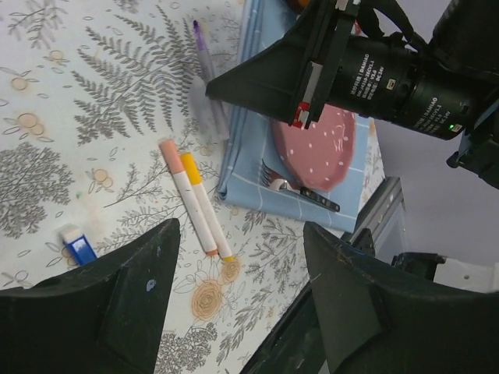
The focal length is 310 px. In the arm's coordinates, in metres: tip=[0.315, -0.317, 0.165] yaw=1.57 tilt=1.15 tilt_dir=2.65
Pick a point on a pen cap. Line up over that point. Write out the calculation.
Pen cap: pixel (188, 159)
Going straight down, the gripper lands at: (115, 218)
Offset right in the image ≈ 0.061 m
Offset up in the image ≈ 0.054 m
Image right, in the arm's axes = (cos(yaw), sin(yaw)) = (cos(1.57), sin(1.57)) = (0.001, 1.000)
Image up, in the arm's axes = (-sin(yaw), cos(yaw)) = (-1.000, 0.001)
Move = offset right · image right + offset up · image up = 0.061 · (0.001, 1.000) + 0.054 · (-1.000, 0.001) = (-0.054, 0.061) m
New position = tip + move = (0.315, -0.317) + (-0.054, 0.061) = (0.261, -0.256) m
Length of the move = √((-0.054)² + 0.061²) = 0.081 m
Lined up before the move (within 0.02 m)? 0.081 ≥ 0.02, so no
